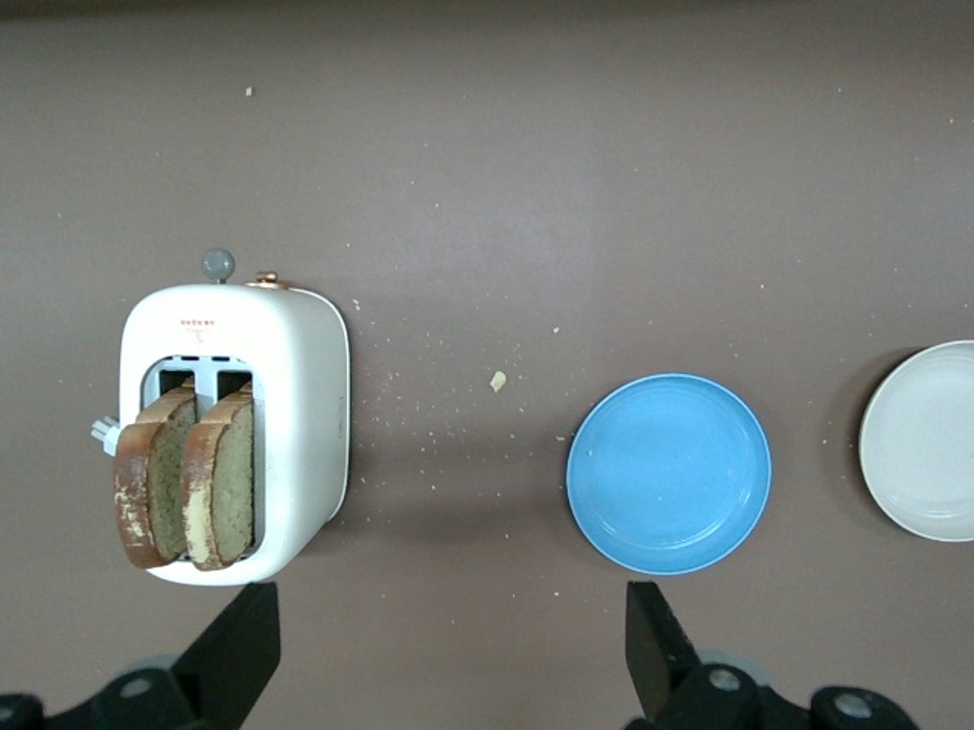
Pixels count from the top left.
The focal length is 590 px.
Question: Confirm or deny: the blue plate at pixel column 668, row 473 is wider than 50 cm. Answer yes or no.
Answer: No

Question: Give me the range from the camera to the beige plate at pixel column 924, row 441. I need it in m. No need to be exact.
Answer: 0.58 m

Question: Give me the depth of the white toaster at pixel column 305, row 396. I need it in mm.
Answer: 438 mm

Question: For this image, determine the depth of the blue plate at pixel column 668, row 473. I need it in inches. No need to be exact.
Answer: 23 in

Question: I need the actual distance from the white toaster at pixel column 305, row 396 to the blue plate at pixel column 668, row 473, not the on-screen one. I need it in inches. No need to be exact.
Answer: 14 in

